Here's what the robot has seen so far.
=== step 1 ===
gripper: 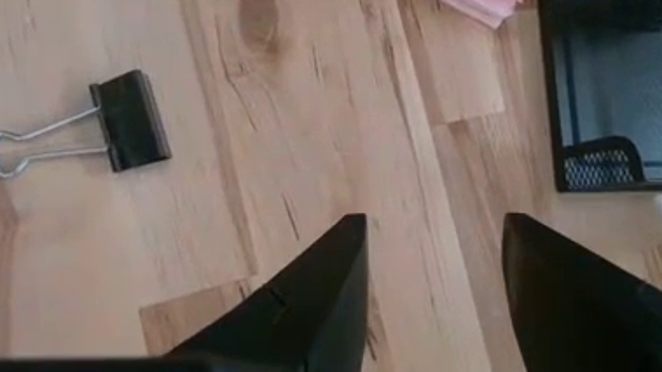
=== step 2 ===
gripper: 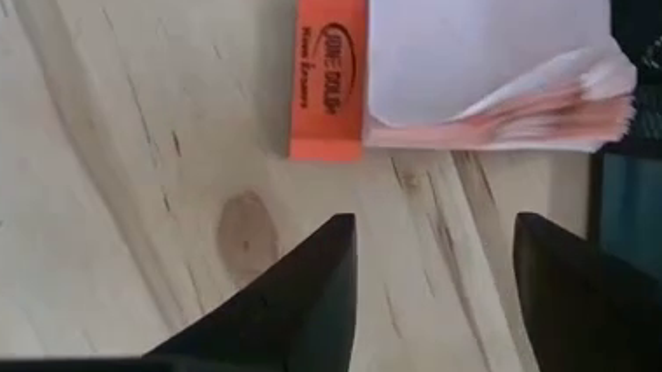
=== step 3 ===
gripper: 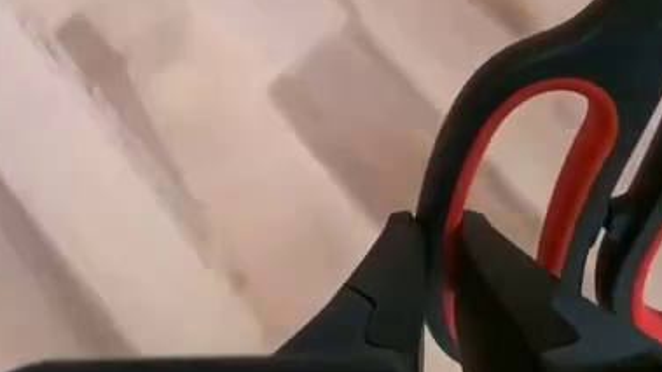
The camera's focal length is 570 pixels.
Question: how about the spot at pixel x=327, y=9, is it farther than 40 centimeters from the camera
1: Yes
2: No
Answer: 2

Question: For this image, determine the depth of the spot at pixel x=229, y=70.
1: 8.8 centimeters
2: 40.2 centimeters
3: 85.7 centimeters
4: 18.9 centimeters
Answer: 4

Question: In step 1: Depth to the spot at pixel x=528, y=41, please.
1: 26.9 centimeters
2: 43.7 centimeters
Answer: 1

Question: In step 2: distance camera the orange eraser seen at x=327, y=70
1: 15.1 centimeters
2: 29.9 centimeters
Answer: 1

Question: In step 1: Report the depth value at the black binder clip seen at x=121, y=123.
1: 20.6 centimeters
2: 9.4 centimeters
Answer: 1

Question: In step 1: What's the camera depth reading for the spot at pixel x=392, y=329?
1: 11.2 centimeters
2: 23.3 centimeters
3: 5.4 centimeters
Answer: 2

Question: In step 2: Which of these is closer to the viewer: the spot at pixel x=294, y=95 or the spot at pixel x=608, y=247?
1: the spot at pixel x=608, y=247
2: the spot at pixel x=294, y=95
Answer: 2

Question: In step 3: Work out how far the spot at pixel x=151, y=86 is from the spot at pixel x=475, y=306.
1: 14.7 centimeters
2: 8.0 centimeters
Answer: 1

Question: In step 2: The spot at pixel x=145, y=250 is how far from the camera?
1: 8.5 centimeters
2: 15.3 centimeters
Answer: 2

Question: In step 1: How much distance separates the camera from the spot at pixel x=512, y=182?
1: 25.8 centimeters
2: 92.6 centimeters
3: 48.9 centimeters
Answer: 1

